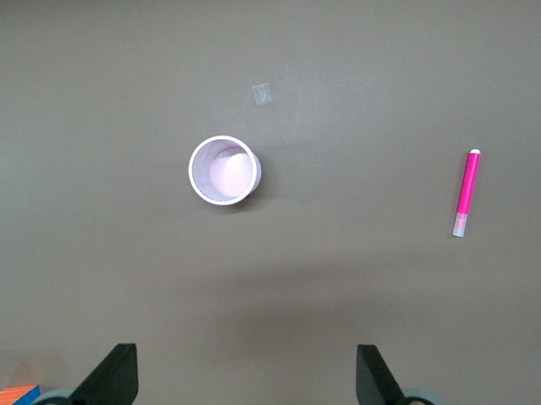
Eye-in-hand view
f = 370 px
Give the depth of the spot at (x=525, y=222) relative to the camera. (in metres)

0.553

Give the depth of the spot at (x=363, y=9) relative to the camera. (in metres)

0.547

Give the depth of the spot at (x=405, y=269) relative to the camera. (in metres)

0.569

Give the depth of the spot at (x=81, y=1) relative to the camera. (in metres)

0.573

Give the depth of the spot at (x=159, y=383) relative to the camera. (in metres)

0.608

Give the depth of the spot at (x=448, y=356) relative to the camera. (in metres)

0.574

